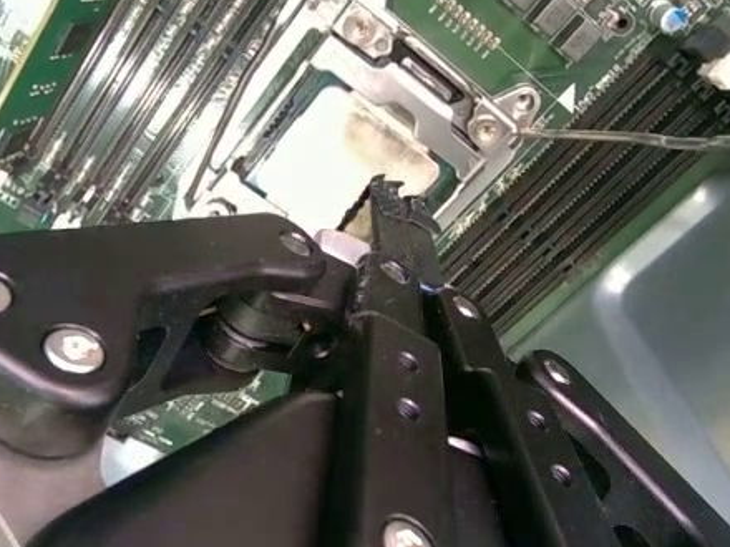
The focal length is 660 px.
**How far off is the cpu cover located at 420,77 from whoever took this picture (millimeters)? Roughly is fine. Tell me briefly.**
The depth is 181 mm.

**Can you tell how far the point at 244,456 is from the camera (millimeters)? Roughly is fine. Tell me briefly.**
It's 72 mm away.

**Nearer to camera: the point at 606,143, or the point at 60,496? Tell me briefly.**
The point at 60,496, I think.

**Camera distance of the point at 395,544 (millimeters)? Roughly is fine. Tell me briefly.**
About 62 mm from the camera.

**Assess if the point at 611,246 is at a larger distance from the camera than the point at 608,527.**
Yes.

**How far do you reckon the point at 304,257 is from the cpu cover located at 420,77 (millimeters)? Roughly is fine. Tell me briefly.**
My estimate is 87 mm.

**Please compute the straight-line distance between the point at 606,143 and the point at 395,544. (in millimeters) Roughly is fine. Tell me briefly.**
Roughly 163 mm.

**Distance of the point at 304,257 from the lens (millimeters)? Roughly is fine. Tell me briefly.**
Approximately 115 mm.

